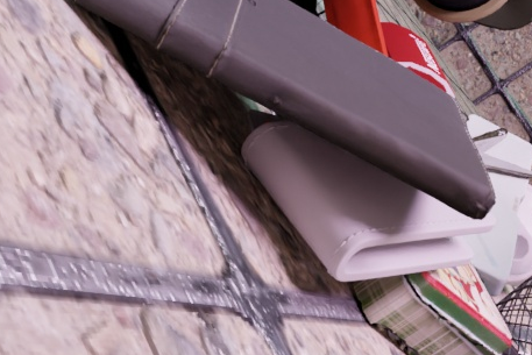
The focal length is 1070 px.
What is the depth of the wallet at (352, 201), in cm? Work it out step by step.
Endpoints: (242, 152), (469, 262)
True span: about 13.1 cm
Apparent span = sqrt((469 - 242)^2 + (262 - 152)^2) = 252 px
Distance = focal length * true span / apparent span = 1070 * 13.1 / 252 = 55.6 cm
